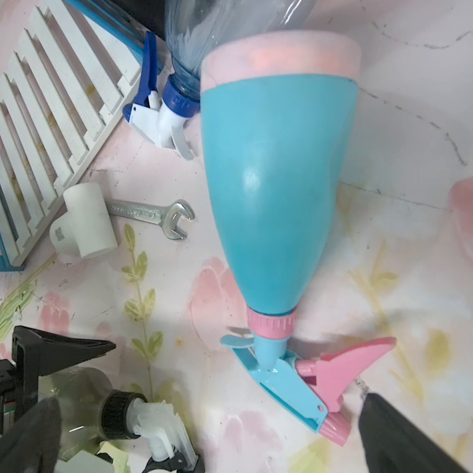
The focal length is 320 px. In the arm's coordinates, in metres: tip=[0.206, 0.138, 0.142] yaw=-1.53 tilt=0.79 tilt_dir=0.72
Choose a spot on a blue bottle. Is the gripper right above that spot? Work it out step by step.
Blue bottle: at (272, 178)
Going straight down, the gripper lands at: (318, 339)
Error right in the image ≈ 0.000 m
Error up in the image ≈ 0.082 m
Image right, in the arm's axes = (cos(yaw), sin(yaw)) = (cos(-1.53), sin(-1.53)) = (0.041, -0.999)
Image up, in the arm's axes = (-sin(yaw), cos(yaw)) = (0.999, 0.041)
Move = error right × image right + error up × image up = 0.000 × (0.041, -0.999) + 0.082 × (0.999, 0.041) = (0.082, 0.003) m
Target = tip + move = (0.206, 0.138) + (0.082, 0.003) = (0.288, 0.141) m
Length of the move = √(0.082² + 0.003²) = 0.082 m
Lined up (within 0.02 m)? 0.082 ≥ 0.02, so no
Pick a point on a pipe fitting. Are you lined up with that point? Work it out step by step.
Pipe fitting: at (84, 222)
Going straight down, the gripper lands at: (318, 339)
Error right in the image ≈ -0.193 m
Error up in the image ≈ 0.083 m
Image right, in the arm's axes = (cos(yaw), sin(yaw)) = (cos(-1.53), sin(-1.53)) = (0.041, -0.999)
Image up, in the arm's axes = (-sin(yaw), cos(yaw)) = (0.999, 0.041)
Move = error right × image right + error up × image up = -0.193 × (0.041, -0.999) + 0.083 × (0.999, 0.041) = (0.075, 0.196) m
Target = tip + move = (0.206, 0.138) + (0.075, 0.196) = (0.281, 0.334) m
Length of the move = √(0.075² + 0.196²) = 0.210 m
Lined up (within 0.02 m)? 0.210 ≥ 0.02, so no
